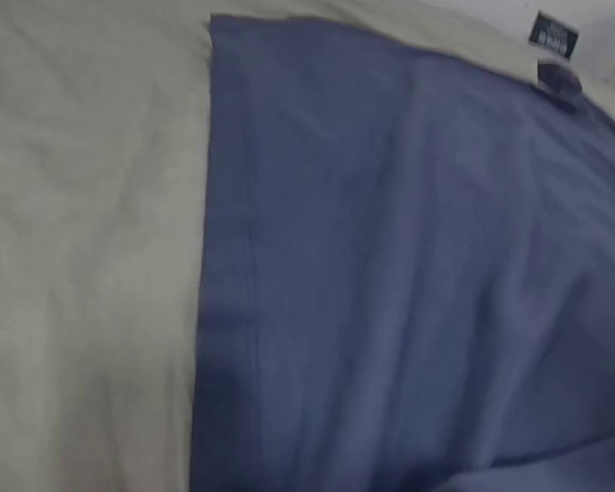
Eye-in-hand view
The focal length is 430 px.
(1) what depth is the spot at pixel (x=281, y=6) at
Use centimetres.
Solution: 48.2 centimetres
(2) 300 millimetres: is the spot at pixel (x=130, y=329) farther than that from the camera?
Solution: no
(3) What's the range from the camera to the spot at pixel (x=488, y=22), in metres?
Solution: 1.075 metres
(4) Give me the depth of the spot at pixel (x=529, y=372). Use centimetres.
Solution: 15.0 centimetres
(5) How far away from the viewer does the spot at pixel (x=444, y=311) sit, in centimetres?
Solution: 16.6 centimetres
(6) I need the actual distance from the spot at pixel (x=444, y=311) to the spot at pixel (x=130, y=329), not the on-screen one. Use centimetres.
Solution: 11.8 centimetres
